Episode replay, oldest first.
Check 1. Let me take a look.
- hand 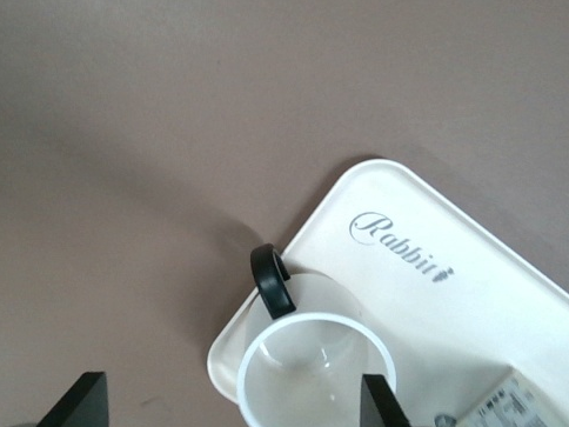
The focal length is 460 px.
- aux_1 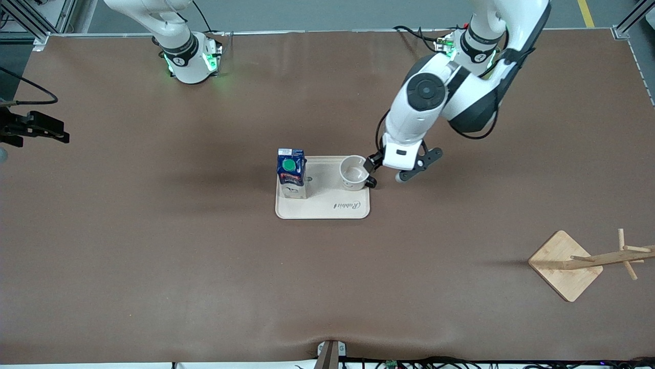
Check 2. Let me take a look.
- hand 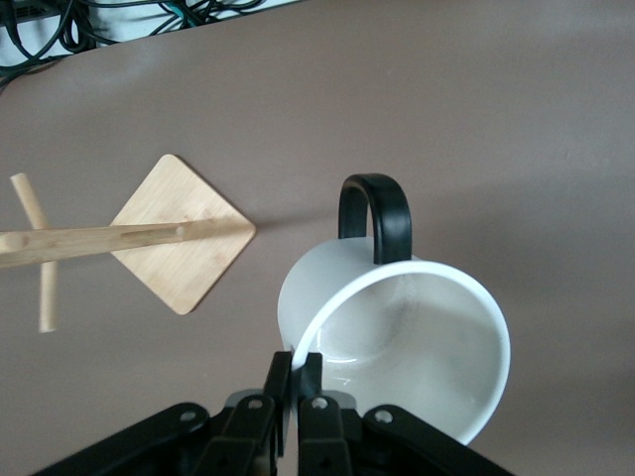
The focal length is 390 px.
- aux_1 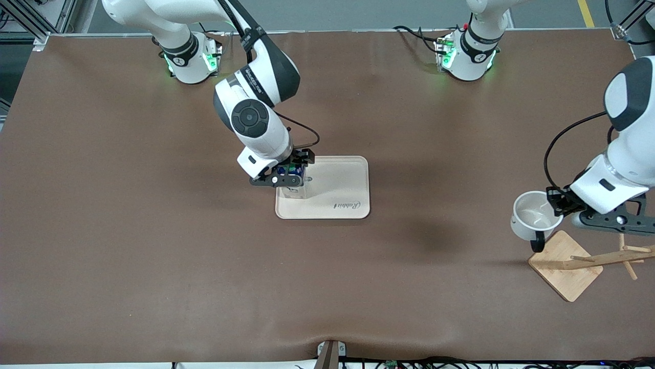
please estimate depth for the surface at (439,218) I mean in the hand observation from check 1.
It's about 0.341 m away.

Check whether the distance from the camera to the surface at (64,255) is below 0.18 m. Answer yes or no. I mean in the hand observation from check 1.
no

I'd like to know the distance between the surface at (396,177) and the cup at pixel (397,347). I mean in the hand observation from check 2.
~0.302 m

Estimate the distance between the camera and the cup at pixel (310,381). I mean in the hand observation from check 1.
About 0.353 m from the camera.

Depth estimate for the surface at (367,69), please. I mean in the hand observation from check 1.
Around 0.321 m.

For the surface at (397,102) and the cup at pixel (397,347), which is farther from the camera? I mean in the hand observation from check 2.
It's the surface at (397,102).

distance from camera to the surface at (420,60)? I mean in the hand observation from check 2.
Its depth is about 0.472 m.

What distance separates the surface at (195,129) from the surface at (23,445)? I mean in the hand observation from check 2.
I get 0.538 m.

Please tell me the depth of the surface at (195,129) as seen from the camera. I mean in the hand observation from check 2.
I'd say 0.510 m.

